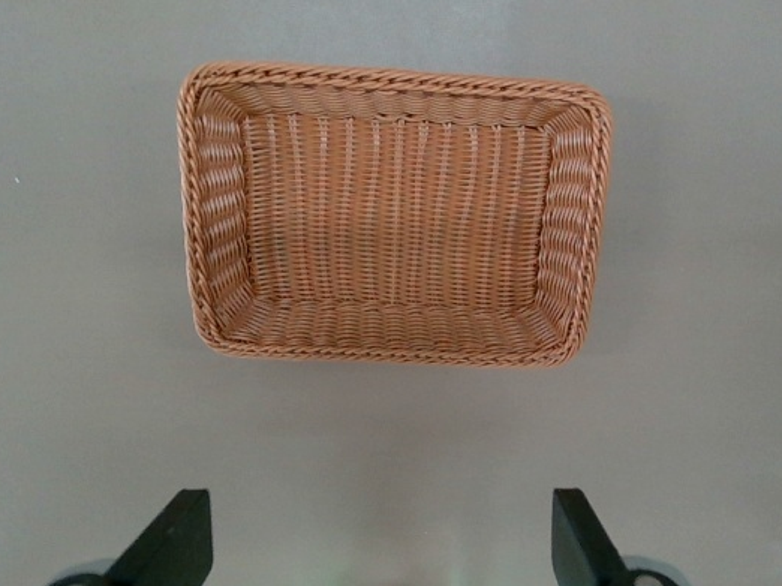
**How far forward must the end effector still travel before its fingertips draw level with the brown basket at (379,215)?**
It's 37.9 centimetres.

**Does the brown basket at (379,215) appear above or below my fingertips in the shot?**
The brown basket at (379,215) appears above the fingertips in the shot.

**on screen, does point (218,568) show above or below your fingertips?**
In the shot, point (218,568) is below the fingertips.

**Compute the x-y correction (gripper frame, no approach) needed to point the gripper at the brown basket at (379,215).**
You'd move 2.7 centimetres to the left and 9.1 centimetres up.

